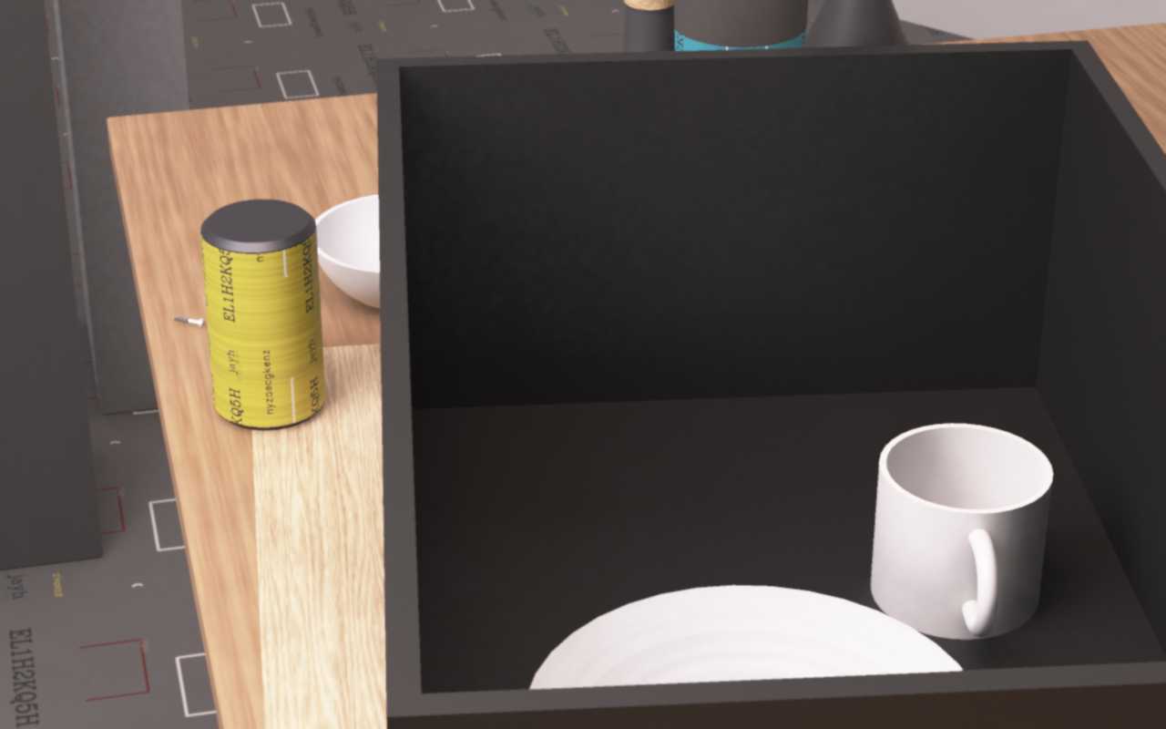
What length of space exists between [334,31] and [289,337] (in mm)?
2884

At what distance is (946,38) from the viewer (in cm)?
423.4

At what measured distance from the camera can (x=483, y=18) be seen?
4.308 metres

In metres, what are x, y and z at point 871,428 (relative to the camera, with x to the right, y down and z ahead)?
(0.168, 0.037, 1.462)

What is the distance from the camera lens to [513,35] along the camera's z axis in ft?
13.904

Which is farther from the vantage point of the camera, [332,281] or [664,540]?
[332,281]

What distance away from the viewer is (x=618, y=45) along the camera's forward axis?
420.4 centimetres

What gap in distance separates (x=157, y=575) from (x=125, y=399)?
371 millimetres

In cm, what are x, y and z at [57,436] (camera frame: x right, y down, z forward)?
(-57.6, 7.9, 274.6)

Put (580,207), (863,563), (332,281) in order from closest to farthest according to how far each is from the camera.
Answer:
(863,563)
(580,207)
(332,281)

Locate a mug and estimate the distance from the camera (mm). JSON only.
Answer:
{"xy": [959, 549], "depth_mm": 1251}

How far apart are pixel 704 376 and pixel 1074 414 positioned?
217mm

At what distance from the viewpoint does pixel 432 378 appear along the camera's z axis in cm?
147.0

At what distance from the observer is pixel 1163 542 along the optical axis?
4.134ft

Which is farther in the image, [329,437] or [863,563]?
[329,437]

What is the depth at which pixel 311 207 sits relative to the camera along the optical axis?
173.0 centimetres

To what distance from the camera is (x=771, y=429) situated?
146.0 centimetres

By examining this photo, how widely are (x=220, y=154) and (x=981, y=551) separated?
0.776m
